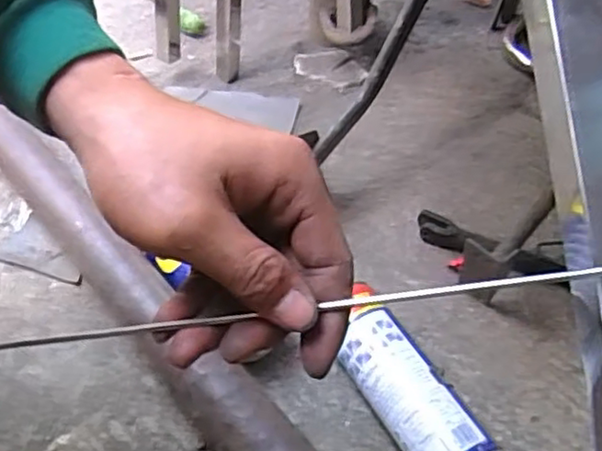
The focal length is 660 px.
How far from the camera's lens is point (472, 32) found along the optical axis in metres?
1.027

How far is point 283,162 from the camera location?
250 millimetres

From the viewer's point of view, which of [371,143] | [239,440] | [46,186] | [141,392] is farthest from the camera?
[371,143]

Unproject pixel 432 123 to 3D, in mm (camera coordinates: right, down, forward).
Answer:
(172, -136, 889)

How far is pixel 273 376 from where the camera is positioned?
24.69 inches

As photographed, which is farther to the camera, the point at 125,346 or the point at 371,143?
the point at 371,143

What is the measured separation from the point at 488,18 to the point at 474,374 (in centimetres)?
65.1

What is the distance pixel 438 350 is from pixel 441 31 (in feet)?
1.837

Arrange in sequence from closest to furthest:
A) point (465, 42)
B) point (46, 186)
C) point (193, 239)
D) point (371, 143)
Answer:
point (193, 239) → point (46, 186) → point (371, 143) → point (465, 42)

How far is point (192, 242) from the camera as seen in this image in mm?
236

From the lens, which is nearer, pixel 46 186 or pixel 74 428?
pixel 74 428

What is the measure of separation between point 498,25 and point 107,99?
0.913 m

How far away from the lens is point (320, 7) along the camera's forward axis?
3.064 feet

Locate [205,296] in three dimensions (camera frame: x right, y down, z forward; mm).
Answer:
(-42, 30, 286)

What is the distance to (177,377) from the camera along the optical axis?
567 mm

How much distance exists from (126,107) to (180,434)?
15.84 inches

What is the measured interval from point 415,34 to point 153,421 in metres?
0.703

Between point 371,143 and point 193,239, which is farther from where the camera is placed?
point 371,143

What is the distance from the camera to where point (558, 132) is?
27.4 centimetres

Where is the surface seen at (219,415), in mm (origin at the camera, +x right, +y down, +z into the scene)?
(-67, 153, 544)

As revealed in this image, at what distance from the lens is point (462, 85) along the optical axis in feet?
3.102

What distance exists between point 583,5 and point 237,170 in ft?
0.503

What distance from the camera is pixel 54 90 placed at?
253 mm
